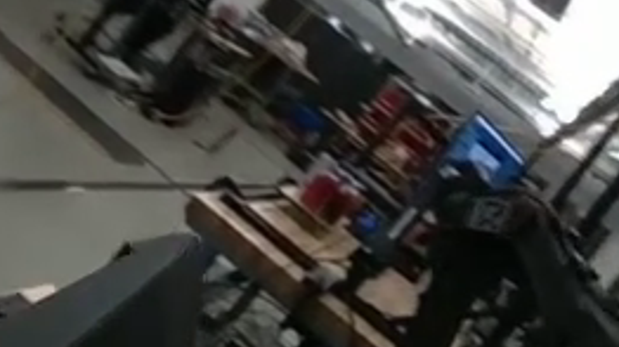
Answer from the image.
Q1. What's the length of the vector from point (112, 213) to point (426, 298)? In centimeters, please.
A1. 337.6 centimeters.

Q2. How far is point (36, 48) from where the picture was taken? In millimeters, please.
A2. 5508 millimeters.

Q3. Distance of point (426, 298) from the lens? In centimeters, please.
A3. 75.4 centimeters.

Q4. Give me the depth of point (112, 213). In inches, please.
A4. 155.6 inches.

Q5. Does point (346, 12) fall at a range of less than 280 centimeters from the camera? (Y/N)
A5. N.

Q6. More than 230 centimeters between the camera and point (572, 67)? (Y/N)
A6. Y.

